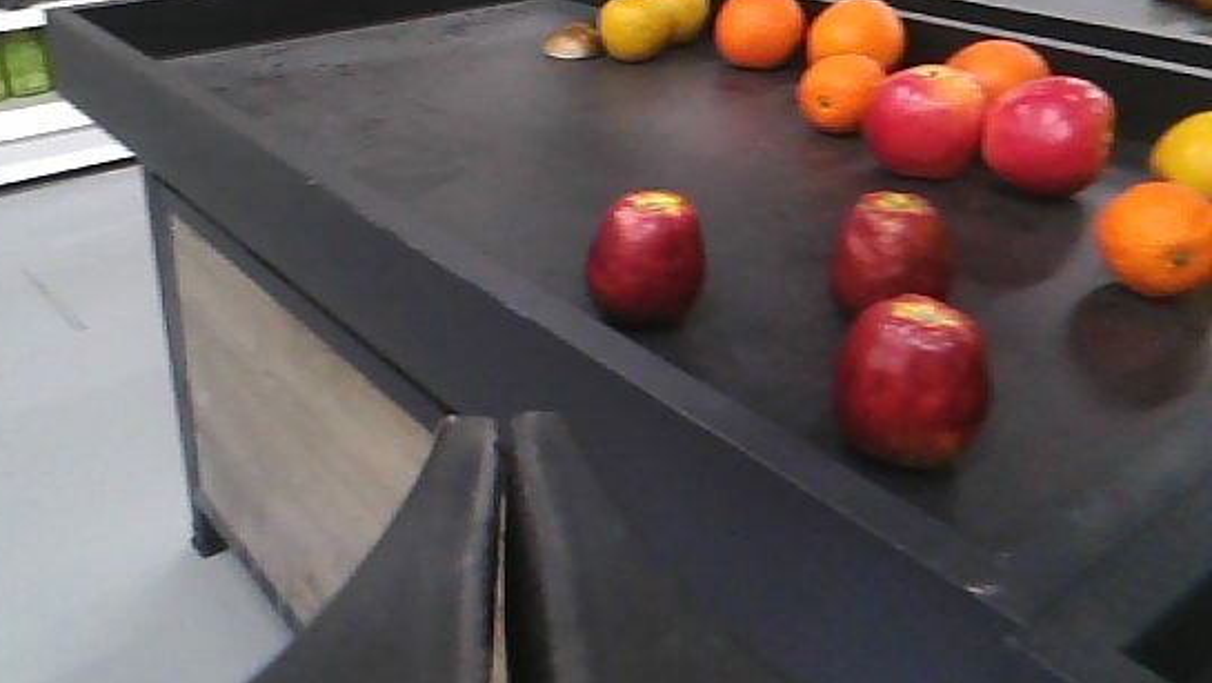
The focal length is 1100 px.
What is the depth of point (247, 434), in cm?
123.6
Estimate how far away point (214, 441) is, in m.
1.35
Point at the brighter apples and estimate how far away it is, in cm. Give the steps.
Pixel: (1044, 139)
Opposite edges: (1048, 76), (1048, 196)
Apparent size = 196 − 76 = 120 px
Real size ≈ 9.3 cm
Distance = focal length × real size / apparent size = 1100 × 9.3 / 120 = 85.2 cm
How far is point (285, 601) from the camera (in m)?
1.25
